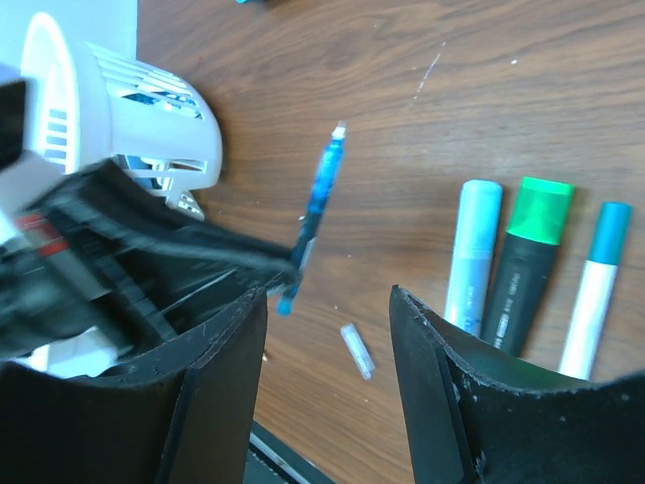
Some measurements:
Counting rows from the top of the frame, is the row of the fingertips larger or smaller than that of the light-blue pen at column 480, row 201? The row number is larger for the fingertips.
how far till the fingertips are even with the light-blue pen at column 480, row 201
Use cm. Estimated 8.5 cm.
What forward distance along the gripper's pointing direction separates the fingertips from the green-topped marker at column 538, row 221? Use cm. About 6.2 cm along the axis.
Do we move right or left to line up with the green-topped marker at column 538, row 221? Should be right.
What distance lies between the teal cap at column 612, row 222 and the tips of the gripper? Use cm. My estimate: 14.7 cm.
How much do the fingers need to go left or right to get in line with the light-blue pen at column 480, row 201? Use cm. 8.7 cm to the right, more or less.
